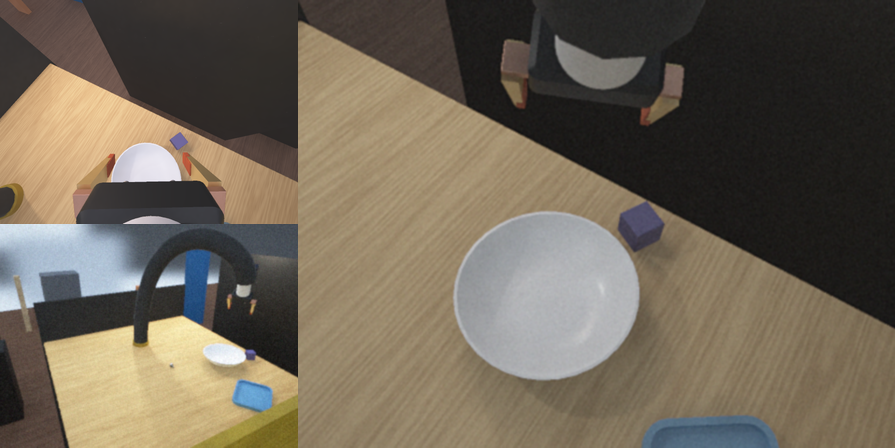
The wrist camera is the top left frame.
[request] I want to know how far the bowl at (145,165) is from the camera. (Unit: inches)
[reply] 14.9 inches.
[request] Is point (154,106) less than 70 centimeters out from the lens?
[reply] No.
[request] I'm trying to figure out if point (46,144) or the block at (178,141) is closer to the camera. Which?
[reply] The block at (178,141).
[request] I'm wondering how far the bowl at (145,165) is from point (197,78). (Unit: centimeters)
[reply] 51.6 centimeters.
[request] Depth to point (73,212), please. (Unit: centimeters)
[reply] 35.7 centimeters.
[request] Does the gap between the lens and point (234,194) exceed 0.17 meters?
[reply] Yes.
